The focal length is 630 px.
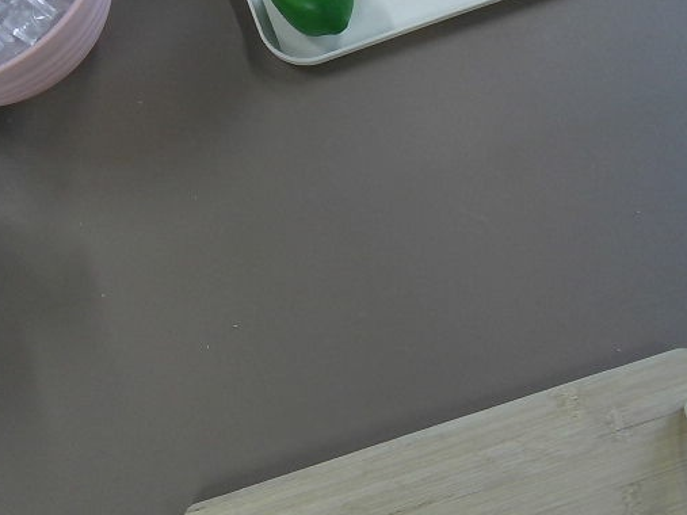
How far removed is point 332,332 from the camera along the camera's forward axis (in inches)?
16.27

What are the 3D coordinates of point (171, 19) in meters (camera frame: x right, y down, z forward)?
(-0.126, -0.175, 0.455)

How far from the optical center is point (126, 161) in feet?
1.424

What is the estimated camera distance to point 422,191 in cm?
43.2

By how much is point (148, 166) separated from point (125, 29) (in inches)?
4.26

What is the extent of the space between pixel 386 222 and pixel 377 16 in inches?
6.01

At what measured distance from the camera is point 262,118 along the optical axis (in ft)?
1.447

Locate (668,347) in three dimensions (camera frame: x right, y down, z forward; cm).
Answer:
(21.0, 5.8, 41.4)

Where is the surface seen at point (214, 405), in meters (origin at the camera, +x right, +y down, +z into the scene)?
(-0.082, 0.095, 0.404)

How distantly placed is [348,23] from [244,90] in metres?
0.089

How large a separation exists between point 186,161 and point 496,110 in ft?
0.723

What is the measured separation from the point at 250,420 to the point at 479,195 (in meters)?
0.213

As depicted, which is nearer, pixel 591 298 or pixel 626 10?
pixel 591 298

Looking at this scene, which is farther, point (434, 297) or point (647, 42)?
point (647, 42)

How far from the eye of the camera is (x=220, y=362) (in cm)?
40.9

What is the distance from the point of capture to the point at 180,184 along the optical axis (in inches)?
16.98

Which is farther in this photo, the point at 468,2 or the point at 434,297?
the point at 468,2

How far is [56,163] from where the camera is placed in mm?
434

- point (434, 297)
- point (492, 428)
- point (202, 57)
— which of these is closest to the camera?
point (492, 428)

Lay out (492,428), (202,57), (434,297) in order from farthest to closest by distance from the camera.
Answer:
(202,57) > (434,297) > (492,428)

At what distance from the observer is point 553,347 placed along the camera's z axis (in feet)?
1.355

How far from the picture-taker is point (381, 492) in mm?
381

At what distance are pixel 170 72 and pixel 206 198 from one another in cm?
9.9
